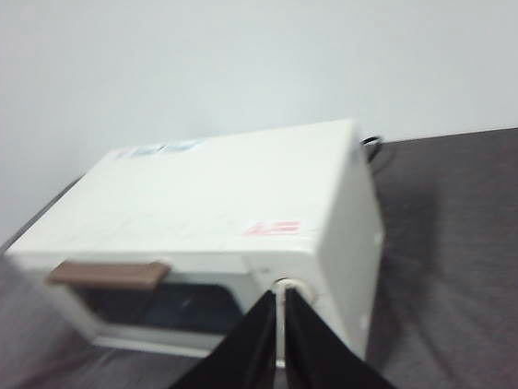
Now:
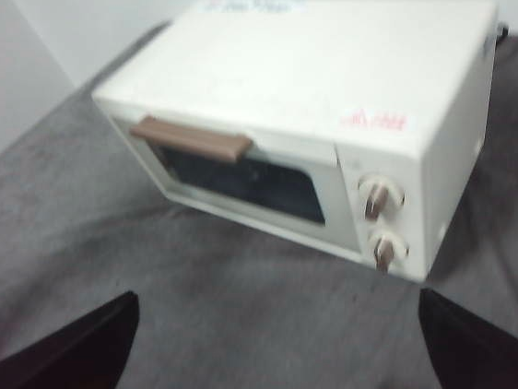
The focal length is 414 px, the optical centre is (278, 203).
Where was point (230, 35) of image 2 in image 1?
[143, 177]
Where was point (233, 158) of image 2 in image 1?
[151, 284]
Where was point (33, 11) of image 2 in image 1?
out of view
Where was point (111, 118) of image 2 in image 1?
[28, 270]
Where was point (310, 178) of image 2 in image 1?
[228, 291]
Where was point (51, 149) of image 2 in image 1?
out of view
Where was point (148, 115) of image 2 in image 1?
[66, 260]
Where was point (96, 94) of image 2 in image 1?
[12, 250]
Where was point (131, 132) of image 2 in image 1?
[49, 280]
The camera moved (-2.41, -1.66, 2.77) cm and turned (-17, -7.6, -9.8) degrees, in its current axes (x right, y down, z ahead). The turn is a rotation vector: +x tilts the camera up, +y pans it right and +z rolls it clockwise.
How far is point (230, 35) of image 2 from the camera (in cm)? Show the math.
Same point in image 1: (143, 177)
Lens distortion: small
With the camera's turn undone = (143, 177) rotated by (17, 7.6, 9.8) degrees = (212, 32)
Parallax in x = 212 - 230 = -18 px
Pixels from centre = 212 - 278 = -66 px
Depth = (focal length × move right - pixels from centre × move ahead) / parallax = (414 × (-2.41) - (-66) × 2.77) / (-18) = (-997.74 - (-182.82)) / (-18) = -814.92 / (-18) = 45.3 cm
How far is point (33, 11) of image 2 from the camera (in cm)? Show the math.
Same point in image 1: out of view, so can't triangulate
Depth by eye ≈ 126.4 cm
